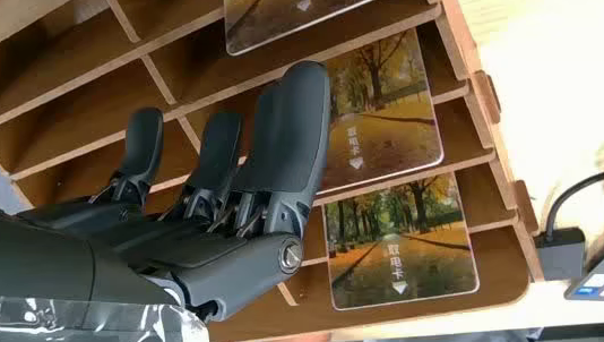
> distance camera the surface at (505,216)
7.4 inches
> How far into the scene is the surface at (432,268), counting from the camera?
7.5 inches
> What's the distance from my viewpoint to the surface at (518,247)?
8.0 inches
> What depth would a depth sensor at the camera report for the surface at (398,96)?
6.4 inches
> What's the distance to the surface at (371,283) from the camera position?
7.8 inches
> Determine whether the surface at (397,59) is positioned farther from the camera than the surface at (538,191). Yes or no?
no
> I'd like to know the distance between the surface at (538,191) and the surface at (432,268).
9.6 inches
